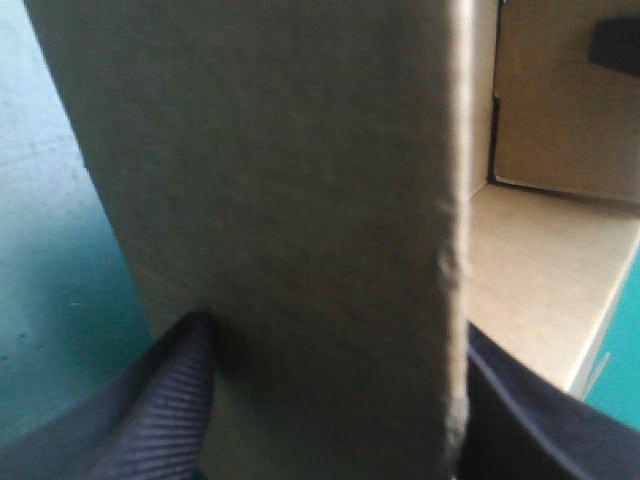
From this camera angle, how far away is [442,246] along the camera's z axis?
0.224 feet

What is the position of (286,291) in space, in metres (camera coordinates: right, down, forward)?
(-0.006, 0.015, 0.096)

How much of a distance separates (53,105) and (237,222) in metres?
0.25

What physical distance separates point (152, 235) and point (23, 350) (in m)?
0.20

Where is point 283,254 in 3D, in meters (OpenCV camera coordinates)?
(-0.006, 0.007, 0.092)

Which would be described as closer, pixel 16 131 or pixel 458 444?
pixel 458 444

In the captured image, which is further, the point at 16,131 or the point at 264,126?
the point at 16,131

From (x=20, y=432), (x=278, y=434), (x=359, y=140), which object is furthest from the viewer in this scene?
(x=20, y=432)

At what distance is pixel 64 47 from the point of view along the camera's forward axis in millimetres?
114

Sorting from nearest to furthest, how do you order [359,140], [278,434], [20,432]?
[359,140] < [278,434] < [20,432]

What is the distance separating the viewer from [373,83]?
6.5 cm

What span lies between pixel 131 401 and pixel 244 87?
0.173 feet

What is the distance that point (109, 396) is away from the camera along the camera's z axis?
79 millimetres

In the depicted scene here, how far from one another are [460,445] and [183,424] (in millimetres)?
51

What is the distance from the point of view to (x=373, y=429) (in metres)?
0.10

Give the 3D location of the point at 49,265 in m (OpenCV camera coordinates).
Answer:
(-0.151, 0.029, 0.282)

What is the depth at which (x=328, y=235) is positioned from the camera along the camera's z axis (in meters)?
0.08

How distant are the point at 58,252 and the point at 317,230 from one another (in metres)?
0.25

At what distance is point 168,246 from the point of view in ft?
0.40

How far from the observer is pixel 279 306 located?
100 mm

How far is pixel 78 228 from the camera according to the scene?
294 mm

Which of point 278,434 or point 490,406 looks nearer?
point 490,406

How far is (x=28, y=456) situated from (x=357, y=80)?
0.06 m
